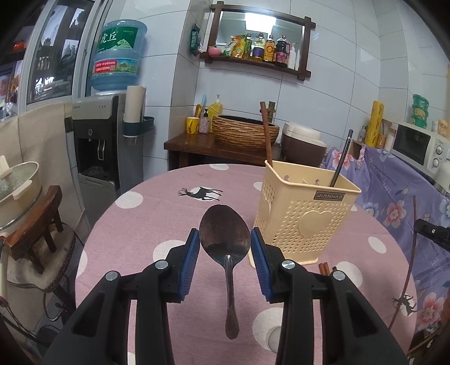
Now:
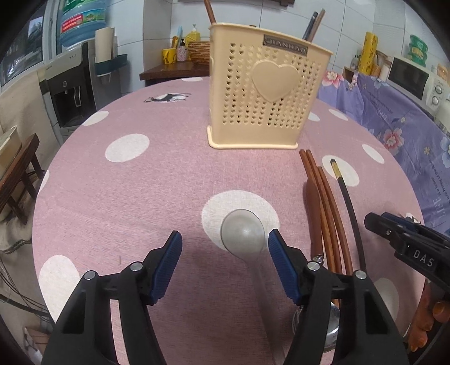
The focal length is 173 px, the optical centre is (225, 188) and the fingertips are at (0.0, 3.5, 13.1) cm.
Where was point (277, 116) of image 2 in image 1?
[308, 245]
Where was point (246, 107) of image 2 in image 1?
[287, 242]
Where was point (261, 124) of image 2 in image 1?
[295, 251]
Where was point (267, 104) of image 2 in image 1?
[303, 239]
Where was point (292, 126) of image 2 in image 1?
[317, 248]
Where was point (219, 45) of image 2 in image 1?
[281, 201]
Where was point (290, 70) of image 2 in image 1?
[326, 214]
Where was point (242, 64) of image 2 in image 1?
[294, 215]
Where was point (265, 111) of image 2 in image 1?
[300, 243]
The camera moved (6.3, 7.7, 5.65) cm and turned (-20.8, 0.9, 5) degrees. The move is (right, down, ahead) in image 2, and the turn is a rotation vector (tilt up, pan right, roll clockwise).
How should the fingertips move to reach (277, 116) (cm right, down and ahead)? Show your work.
In image 1: (308, 245)
Lens distortion: too large to triangulate
Depth ~ 19.4 cm
Right of the camera ~ 6.4 cm
Down from the camera ~ -8.9 cm
Offset = (right, down, depth) - fingertips = (6.4, -8.9, 19.4) - (0.0, 3.5, 13.1) = (6.4, -12.4, 6.3) cm
Is that point where the fingertips would close? no
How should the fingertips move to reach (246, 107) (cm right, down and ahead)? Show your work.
In image 1: (287, 242)
Lens distortion: too large to triangulate
Depth ~ 18.2 cm
Right of the camera ~ 2.4 cm
Down from the camera ~ -9.3 cm
Offset = (right, down, depth) - fingertips = (2.4, -9.3, 18.2) - (0.0, 3.5, 13.1) = (2.4, -12.8, 5.1) cm
Is that point where the fingertips would close? no
